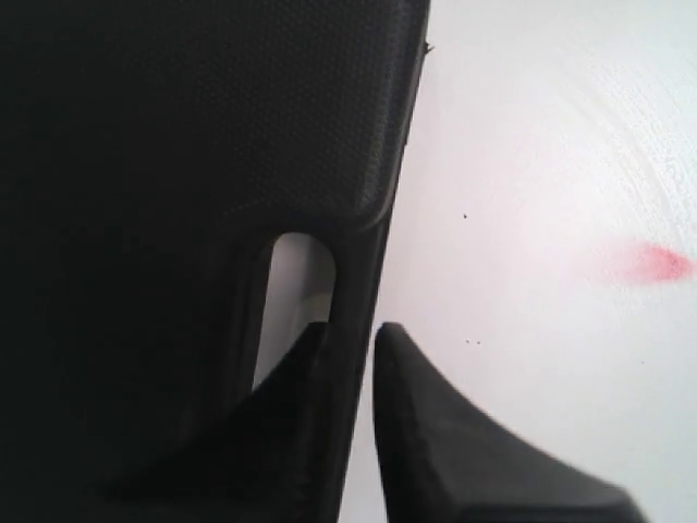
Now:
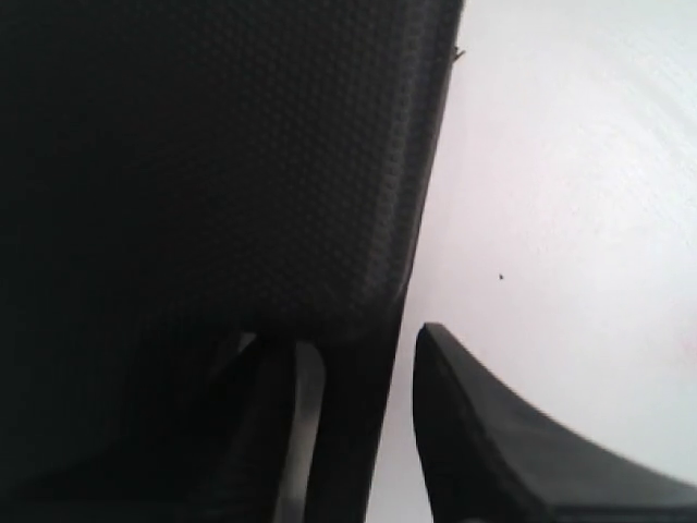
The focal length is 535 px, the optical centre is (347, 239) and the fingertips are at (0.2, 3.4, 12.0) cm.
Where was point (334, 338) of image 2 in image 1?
[343, 231]
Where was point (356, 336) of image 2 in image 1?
[358, 231]
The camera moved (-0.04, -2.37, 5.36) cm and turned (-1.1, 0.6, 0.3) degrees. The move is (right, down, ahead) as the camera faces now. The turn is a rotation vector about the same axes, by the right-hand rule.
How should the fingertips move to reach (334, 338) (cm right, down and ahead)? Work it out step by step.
Same point in image 1: (343, 231)
Lens distortion: small
With the camera's turn undone = (343, 231) rotated by (1.1, -0.6, -0.3) degrees = (337, 221)
Disparity in y = 221 − 338 = -117 px
Pixels from centre = 221 − 239 = -18 px
Depth = (focal length × move down − pixels from centre × move ahead) ÷ disparity = (535 × (-2.37) − (-18) × 5.36) ÷ (-117) = (-1267.95 − (-96.48)) ÷ (-117) = -1171.47 ÷ (-117) = 10.0 cm
Right of the camera = (x − centre x) × depth ÷ focal length = (334 − 347) × 10.0 ÷ 535 = -0.2 cm
Down from the camera = (y − centre y) × depth ÷ focal length = (338 − 239) × 10.0 ÷ 535 = 1.9 cm
Offset = (right, down, depth) − fingertips = (-0.2, 1.9, 10.0) − (0.2, 3.4, 12.0) = (-0.4, -1.5, -2.0) cm
If I closed now, would that point be between the fingertips? no
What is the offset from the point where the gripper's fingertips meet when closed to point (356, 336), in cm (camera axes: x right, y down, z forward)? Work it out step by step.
Same point in image 1: (358, 231)
Lens distortion: small
With the camera's turn undone = (358, 231) rotated by (1.1, -0.6, -0.3) degrees = (352, 221)
Disparity in y = 221 − 336 = -115 px
Pixels from centre = 221 − 239 = -18 px
Depth = (focal length × move down − pixels from centre × move ahead) ÷ disparity = (535 × (-2.37) − (-18) × 5.36) ÷ (-115) = (-1267.95 − (-96.48)) ÷ (-115) = -1171.47 ÷ (-115) = 10.2 cm
Right of the camera = (x − centre x) × depth ÷ focal length = (356 − 347) × 10.2 ÷ 535 = 0.2 cm
Down from the camera = (y − centre y) × depth ÷ focal length = (336 − 239) × 10.2 ÷ 535 = 1.8 cm
Offset = (right, down, depth) − fingertips = (0.2, 1.8, 10.2) − (0.2, 3.4, 12.0) = (0.0, -1.6, -1.8) cm
If I closed now, would that point be between the fingertips? no
